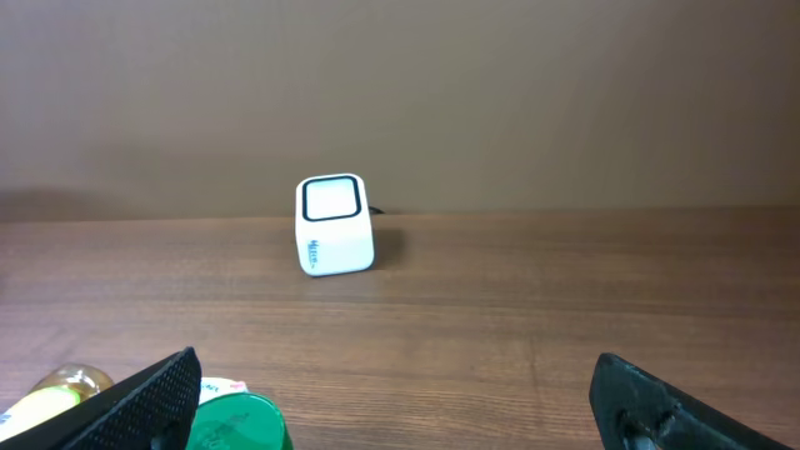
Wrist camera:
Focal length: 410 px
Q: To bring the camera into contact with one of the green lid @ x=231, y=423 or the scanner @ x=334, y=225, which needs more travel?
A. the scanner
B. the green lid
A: A
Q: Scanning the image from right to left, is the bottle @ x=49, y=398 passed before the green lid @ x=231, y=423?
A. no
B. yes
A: A
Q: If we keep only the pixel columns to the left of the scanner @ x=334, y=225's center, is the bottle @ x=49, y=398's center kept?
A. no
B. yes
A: B
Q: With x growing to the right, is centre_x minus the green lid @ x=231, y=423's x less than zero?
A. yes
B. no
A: B
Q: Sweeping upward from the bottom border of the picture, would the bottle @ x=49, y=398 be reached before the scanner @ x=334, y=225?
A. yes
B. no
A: A
